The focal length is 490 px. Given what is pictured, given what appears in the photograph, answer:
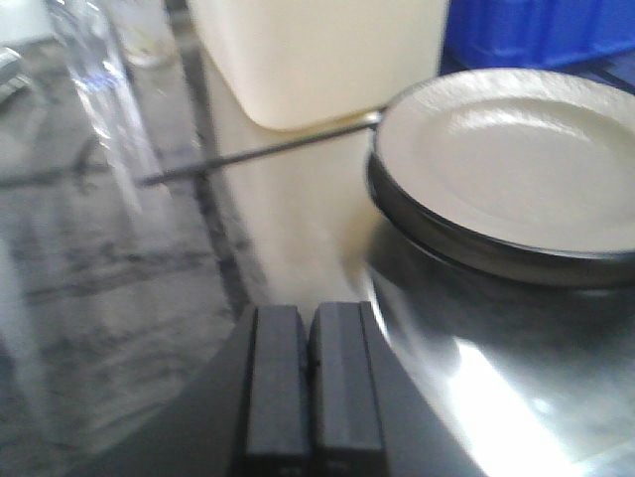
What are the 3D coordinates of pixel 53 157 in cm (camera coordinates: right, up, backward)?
(-26.3, 6.3, -51.1)

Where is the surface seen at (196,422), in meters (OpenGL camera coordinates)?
(-0.016, -0.030, -0.073)

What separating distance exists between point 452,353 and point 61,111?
52.2 centimetres

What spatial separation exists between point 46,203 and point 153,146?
0.388 ft

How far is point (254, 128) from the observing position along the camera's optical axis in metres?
0.53

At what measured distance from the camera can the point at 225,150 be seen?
1.636ft

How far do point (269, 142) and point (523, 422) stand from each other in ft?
1.12

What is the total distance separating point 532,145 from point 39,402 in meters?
0.39

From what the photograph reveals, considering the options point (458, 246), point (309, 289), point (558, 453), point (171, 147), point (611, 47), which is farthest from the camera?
point (611, 47)

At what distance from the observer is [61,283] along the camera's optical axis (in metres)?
0.37

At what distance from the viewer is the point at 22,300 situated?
0.36 meters

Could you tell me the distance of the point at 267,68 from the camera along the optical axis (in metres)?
0.47

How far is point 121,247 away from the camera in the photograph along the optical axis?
0.40 metres

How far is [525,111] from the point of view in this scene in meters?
0.41

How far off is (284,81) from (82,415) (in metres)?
0.33

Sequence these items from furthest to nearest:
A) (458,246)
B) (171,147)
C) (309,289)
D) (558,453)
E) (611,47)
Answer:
(611,47) → (171,147) → (309,289) → (458,246) → (558,453)

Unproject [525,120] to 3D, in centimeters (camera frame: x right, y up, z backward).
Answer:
(18.0, 8.0, -40.6)

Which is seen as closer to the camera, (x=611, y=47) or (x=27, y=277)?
(x=27, y=277)

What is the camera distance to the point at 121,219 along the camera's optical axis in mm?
426

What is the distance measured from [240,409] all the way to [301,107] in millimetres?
454

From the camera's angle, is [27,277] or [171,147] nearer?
[27,277]

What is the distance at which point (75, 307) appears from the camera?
35.4 centimetres

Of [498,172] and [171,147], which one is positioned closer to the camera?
[498,172]
